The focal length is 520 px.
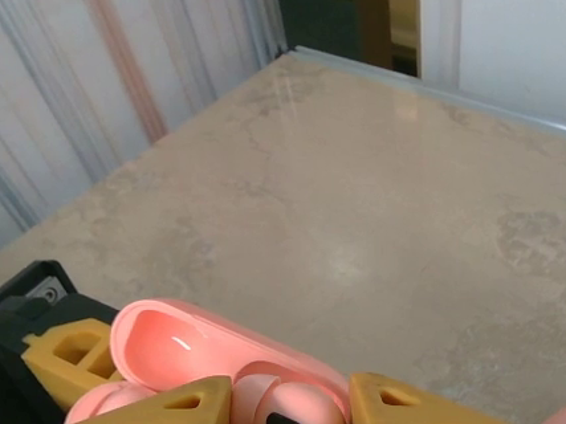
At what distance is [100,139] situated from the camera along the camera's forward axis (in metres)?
0.746

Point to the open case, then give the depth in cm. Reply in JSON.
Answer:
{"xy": [200, 354], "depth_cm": 11.8}

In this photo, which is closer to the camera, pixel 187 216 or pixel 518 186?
pixel 518 186

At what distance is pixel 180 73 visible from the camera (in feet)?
2.617

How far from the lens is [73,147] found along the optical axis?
0.721 meters

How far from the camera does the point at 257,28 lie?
853 millimetres

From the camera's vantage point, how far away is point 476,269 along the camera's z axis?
47.7 centimetres

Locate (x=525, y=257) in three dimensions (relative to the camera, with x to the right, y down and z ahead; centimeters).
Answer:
(22.3, 4.2, 47.5)

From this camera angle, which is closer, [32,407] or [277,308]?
[32,407]

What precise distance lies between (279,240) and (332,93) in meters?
0.278

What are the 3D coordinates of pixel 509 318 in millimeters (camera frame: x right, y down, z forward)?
(190, 90, 435)

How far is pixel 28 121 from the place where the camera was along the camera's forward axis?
66.5cm

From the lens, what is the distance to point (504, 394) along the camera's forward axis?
1.285 feet

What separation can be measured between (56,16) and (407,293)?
529 millimetres

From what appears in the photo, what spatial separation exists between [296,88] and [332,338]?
42.6 centimetres

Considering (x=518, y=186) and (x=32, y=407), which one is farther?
(x=518, y=186)

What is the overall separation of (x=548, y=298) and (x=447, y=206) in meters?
0.139

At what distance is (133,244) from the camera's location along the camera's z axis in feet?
1.949
